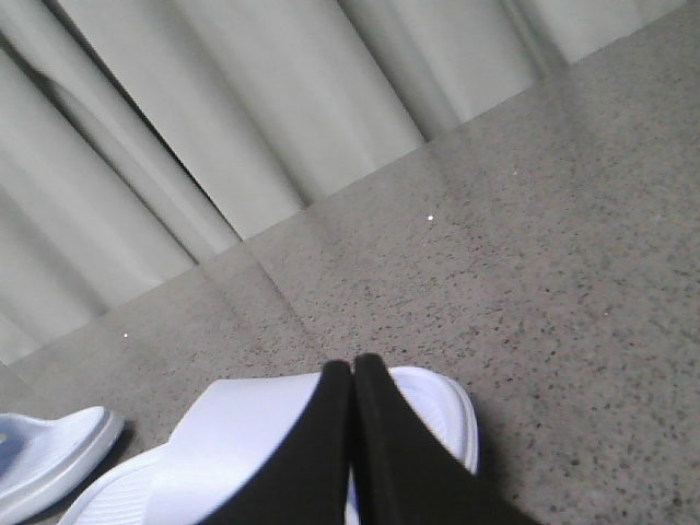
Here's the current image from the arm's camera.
What distance along the pointing axis separates the jaws from the slipper at 35,476? Say it as you would aloud.
nineteen centimetres

left or right for the slipper at 35,476
left

In the end effector frame, what up/down move lines me up with the slipper at 35,476? Say it as you would aloud.
down: nineteen centimetres

